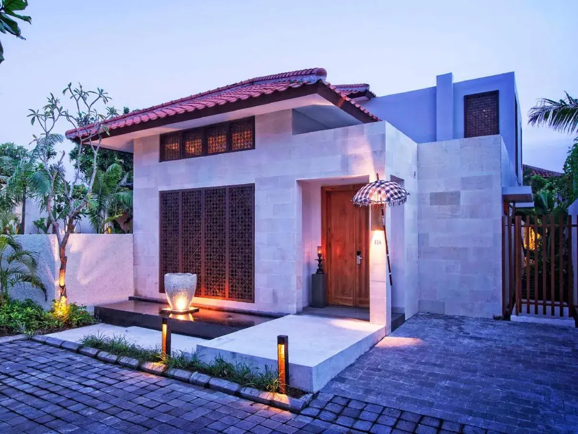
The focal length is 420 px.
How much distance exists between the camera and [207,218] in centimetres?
946

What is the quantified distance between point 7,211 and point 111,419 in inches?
292

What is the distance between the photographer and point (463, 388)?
5128mm

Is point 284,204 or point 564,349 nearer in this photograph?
point 564,349

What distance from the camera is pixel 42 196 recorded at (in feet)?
29.9

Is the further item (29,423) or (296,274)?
(296,274)

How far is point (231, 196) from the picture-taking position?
9.16 meters

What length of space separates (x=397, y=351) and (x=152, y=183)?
7053 millimetres

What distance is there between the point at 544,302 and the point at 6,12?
9884 mm

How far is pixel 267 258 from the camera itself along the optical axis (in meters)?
8.62

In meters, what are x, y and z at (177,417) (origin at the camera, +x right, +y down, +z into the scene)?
(-1.20, 2.16, 4.48)

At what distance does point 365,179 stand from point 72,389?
6.16 m

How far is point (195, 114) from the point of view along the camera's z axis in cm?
868

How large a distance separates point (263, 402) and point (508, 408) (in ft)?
8.94

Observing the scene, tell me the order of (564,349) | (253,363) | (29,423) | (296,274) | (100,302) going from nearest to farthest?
1. (29,423)
2. (253,363)
3. (564,349)
4. (296,274)
5. (100,302)

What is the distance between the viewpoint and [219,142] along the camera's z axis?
9.43 m

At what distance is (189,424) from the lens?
14.1ft

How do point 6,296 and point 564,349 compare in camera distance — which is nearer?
point 564,349

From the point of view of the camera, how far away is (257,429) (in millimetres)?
4220

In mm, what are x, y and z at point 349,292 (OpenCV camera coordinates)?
(1339, 1659, 9181)

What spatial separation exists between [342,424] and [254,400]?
1.15m

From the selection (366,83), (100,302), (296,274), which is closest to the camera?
(296,274)

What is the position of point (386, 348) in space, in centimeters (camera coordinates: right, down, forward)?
(159, 214, 682)
